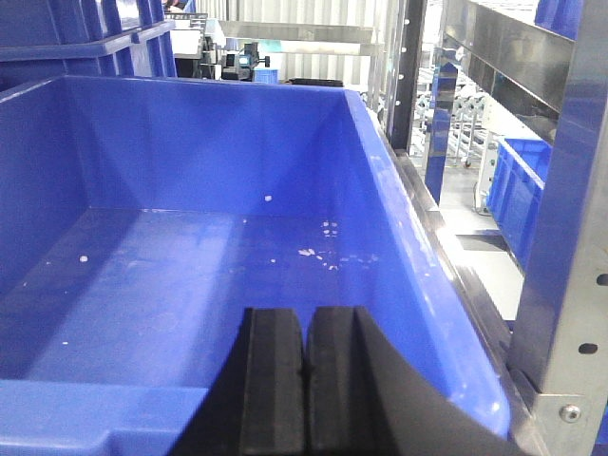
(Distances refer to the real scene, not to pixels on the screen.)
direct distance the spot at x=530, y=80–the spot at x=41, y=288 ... 55.9 centimetres
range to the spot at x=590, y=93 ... 26.5 centimetres
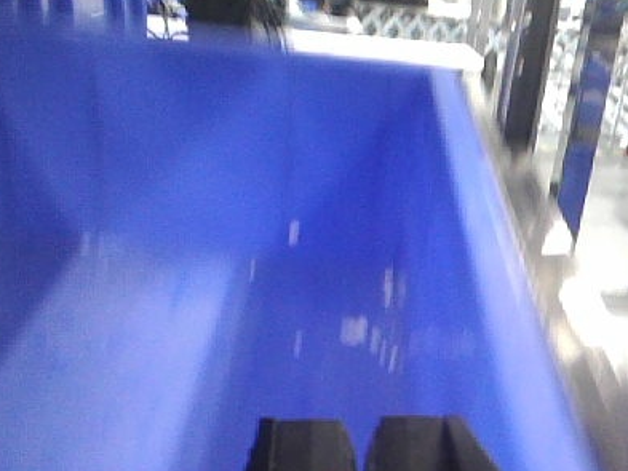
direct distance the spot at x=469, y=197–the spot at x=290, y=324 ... 21.6 centimetres
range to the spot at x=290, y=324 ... 53.0 centimetres
